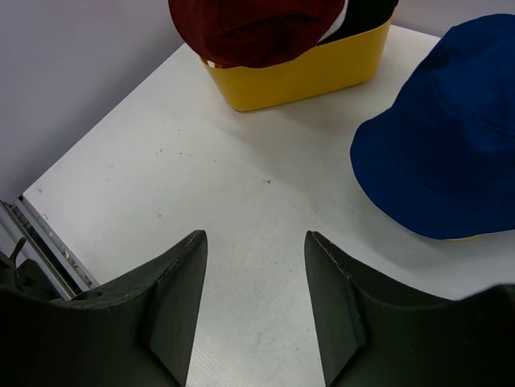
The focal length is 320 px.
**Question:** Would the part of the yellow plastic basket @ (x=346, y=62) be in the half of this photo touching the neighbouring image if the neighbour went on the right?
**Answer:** yes

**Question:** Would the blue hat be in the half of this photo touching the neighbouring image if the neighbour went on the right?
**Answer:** yes

